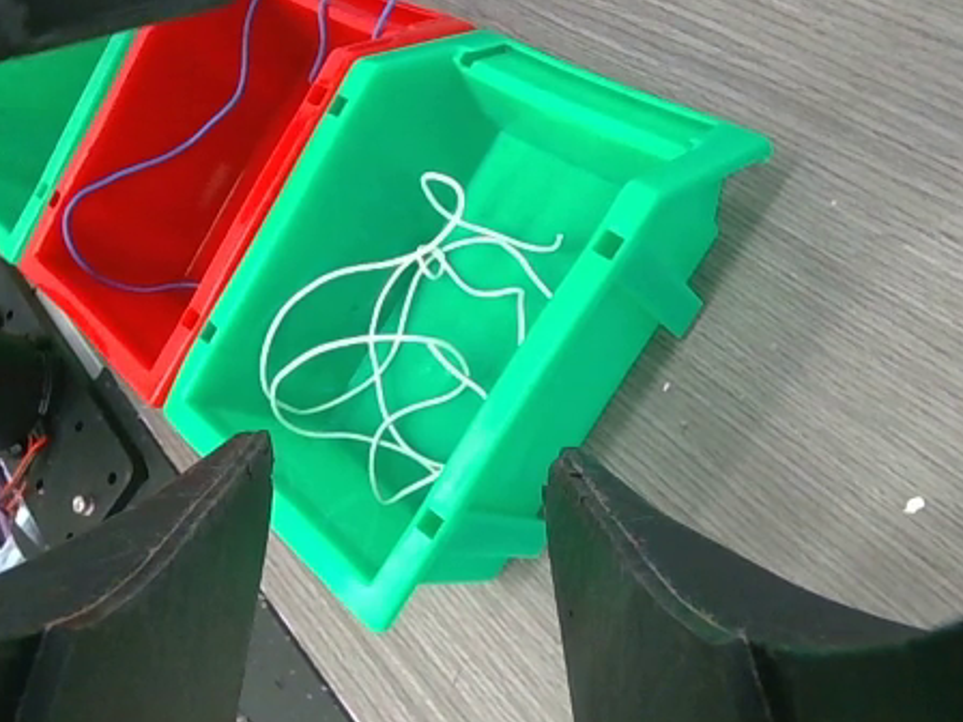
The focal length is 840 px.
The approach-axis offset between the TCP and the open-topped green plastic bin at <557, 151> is 17.6 centimeters.
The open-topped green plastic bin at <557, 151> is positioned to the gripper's right.
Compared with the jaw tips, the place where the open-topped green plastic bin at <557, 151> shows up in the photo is higher.
